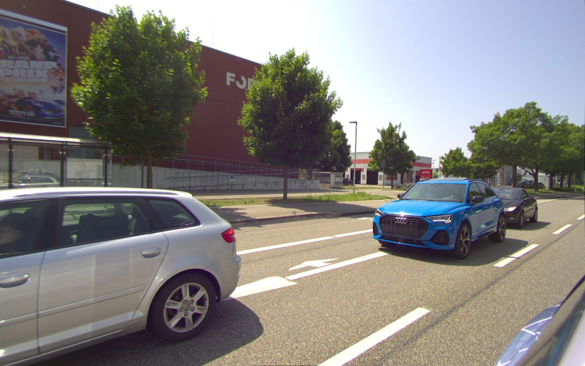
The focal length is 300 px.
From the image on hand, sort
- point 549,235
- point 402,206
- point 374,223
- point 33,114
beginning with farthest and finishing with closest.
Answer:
point 33,114 → point 549,235 → point 374,223 → point 402,206

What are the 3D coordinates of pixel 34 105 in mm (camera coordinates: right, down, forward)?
(-16024, -4469, 19046)

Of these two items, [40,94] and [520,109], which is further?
[520,109]

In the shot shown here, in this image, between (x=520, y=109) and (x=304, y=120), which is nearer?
(x=304, y=120)

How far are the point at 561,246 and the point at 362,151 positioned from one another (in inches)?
2446

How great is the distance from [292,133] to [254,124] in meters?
4.40

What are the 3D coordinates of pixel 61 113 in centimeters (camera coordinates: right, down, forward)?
(-1501, -417, 1999)

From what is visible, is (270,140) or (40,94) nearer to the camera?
(270,140)

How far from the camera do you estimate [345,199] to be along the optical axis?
750 inches

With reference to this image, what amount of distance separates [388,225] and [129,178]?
1995 cm

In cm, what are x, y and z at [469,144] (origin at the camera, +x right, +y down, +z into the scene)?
(2230, -412, 3727)

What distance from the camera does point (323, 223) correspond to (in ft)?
36.2

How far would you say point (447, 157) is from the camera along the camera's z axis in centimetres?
5593

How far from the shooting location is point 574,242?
7561mm

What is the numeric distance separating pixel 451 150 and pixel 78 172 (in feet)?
191

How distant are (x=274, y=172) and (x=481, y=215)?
84.4ft

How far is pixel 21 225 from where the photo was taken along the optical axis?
2429mm

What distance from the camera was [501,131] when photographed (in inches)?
1356

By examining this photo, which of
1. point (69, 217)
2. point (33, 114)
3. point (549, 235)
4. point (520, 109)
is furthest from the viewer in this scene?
point (520, 109)

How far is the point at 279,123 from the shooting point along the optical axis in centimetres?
1504

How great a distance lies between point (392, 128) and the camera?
136ft

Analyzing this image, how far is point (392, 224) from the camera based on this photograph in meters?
6.27

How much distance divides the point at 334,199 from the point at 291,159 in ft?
13.7
